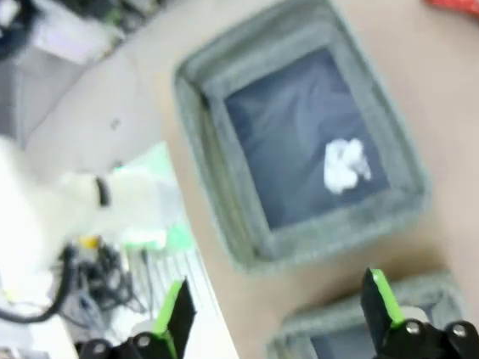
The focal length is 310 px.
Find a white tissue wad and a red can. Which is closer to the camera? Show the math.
White tissue wad: at (346, 168), depth ≈ 34.4 cm
Red can: at (469, 8), depth ≈ 26.6 cm
Compare the depths: 26.6 < 34.4
Answer: red can
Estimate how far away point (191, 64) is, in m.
0.37
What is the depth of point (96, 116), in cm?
187.7
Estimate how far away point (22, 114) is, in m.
2.37
